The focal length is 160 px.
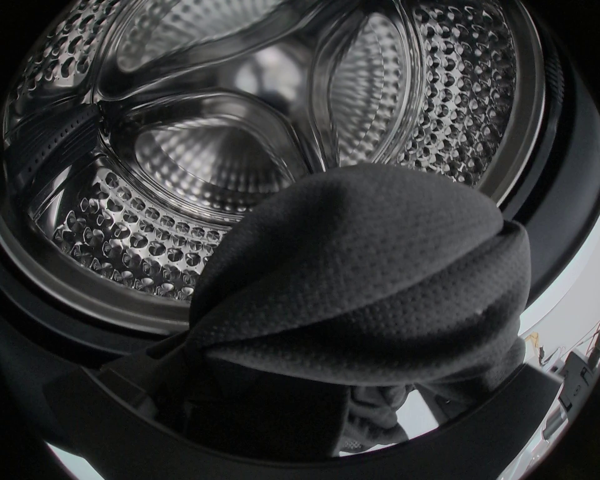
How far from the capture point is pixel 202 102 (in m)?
0.144

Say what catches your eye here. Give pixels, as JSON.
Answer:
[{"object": "black garment", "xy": [363, 275]}, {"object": "drum", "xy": [207, 156]}]

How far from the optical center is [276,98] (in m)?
0.160

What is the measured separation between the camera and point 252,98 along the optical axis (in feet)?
0.505

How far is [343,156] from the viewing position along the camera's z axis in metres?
0.263

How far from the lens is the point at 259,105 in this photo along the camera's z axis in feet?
0.526

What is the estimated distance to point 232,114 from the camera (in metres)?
0.167

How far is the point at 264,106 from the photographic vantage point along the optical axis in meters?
0.163

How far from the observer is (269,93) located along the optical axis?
15.3 cm
